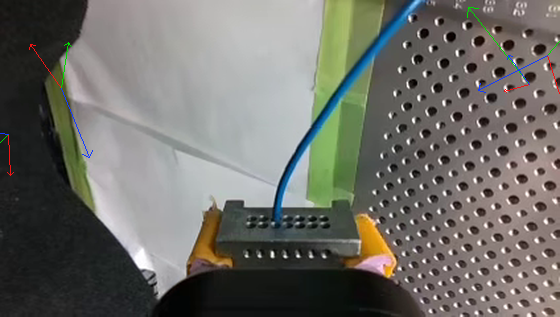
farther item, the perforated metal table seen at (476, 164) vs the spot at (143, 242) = the spot at (143, 242)
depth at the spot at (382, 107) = 0.349 m
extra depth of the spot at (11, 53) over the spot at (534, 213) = 0.103 m
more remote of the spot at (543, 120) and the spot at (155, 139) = the spot at (155, 139)
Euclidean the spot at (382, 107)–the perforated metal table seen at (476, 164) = 0.090 m
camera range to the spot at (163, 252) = 0.649 m
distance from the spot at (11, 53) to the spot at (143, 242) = 0.346 m
